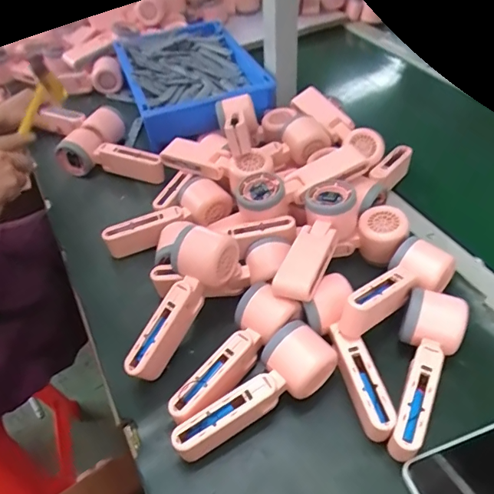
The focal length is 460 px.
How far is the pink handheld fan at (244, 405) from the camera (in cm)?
42.0
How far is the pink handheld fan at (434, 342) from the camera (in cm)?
42.5
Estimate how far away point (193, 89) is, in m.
0.745
